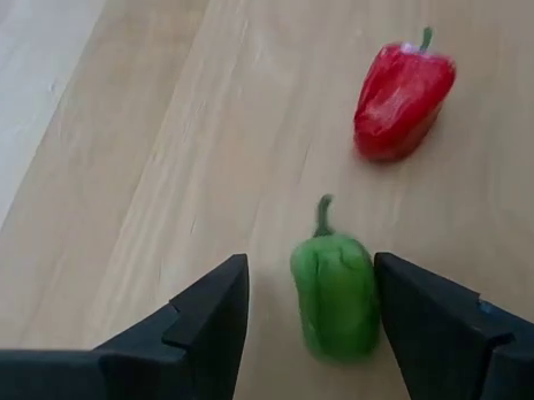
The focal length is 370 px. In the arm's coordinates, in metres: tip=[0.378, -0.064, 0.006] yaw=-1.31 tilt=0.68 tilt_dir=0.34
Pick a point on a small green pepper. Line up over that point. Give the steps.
Small green pepper: pixel (335, 292)
Where the gripper would land: (309, 275)
Gap right in the picture ≈ 0.007 m
Gap up in the picture ≈ -0.006 m
Picture right, in the arm's axes = (cos(yaw), sin(yaw)) = (cos(-1.31), sin(-1.31)) = (0.258, -0.966)
Picture up, in the arm's axes = (-sin(yaw), cos(yaw)) = (0.966, 0.258)
Move = gap right × picture right + gap up × picture up = 0.007 × (0.258, -0.966) + (-0.006) × (0.966, 0.258) = (-0.004, -0.008) m
New position = tip + move = (0.378, -0.064) + (-0.004, -0.008) = (0.374, -0.072) m
Length of the move = √((-0.004)² + (-0.008)²) = 0.009 m
Lined up already (within 0.02 m)? 0.009 < 0.02, so yes
